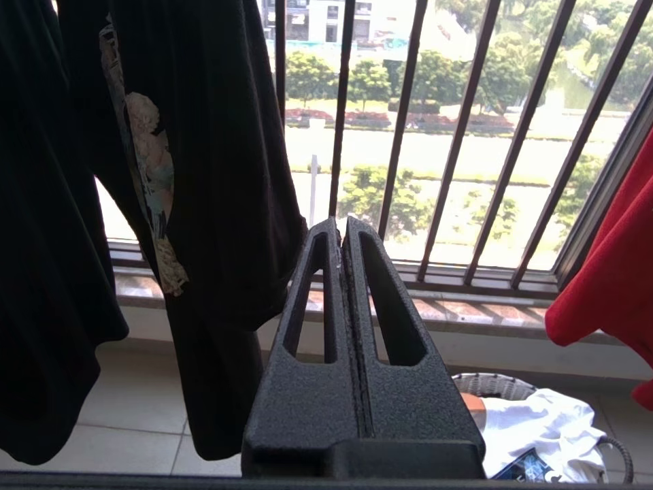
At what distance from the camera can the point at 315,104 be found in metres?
1.136

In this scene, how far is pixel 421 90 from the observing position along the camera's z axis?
111.7 centimetres

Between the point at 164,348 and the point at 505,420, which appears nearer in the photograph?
the point at 505,420

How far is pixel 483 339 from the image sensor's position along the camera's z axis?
1.363 m

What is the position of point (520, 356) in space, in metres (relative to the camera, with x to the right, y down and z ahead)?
(0.611, 0.354, 1.417)

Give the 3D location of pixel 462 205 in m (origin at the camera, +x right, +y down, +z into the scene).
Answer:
(0.401, -0.116, 1.335)

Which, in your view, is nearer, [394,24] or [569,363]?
[394,24]

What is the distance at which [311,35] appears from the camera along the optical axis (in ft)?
3.382

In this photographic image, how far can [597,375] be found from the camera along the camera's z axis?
1.470 metres

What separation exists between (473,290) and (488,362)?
25.3cm

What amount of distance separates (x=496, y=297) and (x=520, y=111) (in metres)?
0.558

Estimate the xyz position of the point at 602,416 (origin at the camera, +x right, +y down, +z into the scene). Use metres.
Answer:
(0.837, 0.524, 1.370)

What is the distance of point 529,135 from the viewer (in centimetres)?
120.7

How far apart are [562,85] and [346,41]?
1.812ft

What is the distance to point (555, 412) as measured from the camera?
3.246 ft

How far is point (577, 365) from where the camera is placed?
1.440 meters

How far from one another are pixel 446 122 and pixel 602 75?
37.3cm

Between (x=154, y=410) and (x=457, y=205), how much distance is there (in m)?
1.128

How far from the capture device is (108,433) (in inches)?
50.69

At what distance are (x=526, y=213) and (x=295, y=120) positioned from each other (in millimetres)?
749
